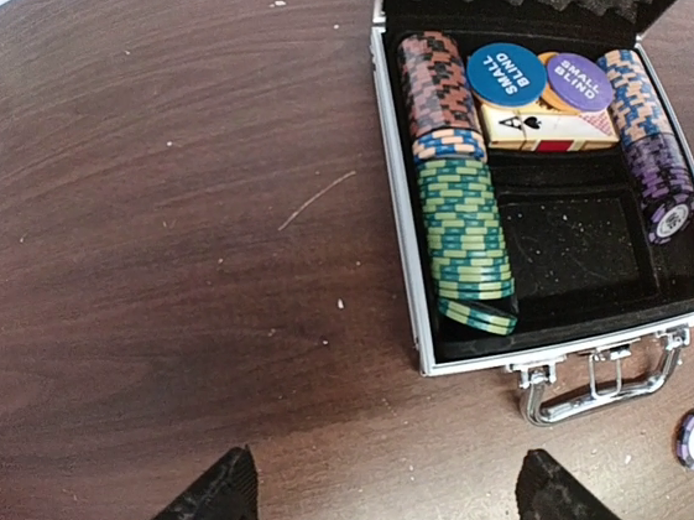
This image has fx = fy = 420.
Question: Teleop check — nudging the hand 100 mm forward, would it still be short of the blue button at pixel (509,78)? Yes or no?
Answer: yes

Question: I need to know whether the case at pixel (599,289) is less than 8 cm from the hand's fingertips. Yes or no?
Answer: no

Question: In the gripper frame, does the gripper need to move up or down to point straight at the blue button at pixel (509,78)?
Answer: up

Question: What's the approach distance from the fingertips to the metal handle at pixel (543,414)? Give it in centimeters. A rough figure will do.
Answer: 8 cm

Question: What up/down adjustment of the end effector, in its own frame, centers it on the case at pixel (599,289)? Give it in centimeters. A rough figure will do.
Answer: 2 cm down

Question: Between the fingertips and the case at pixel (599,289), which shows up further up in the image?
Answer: the case at pixel (599,289)

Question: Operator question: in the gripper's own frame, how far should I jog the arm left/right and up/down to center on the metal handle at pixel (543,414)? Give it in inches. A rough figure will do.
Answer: 3 in to the right, then 3 in down

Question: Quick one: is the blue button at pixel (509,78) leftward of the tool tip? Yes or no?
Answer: no

